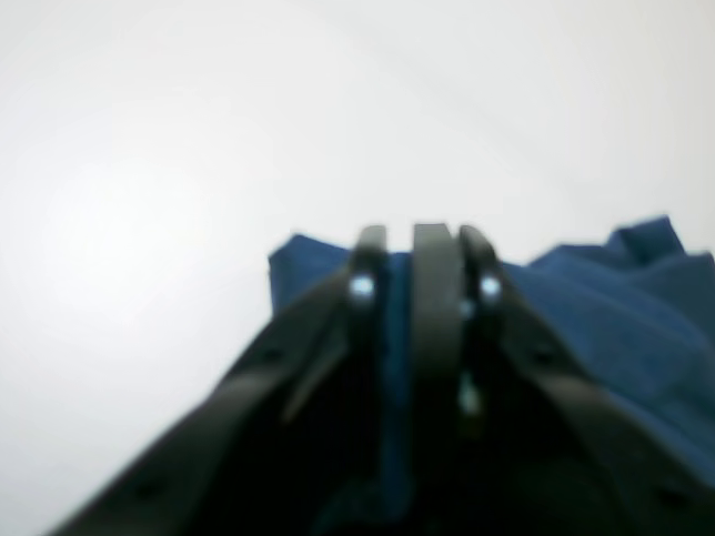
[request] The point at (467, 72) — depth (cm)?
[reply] 30.3
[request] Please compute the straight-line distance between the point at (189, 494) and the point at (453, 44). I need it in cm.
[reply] 28.9
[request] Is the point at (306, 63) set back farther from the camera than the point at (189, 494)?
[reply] Yes
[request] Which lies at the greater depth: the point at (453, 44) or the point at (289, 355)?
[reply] point at (453, 44)
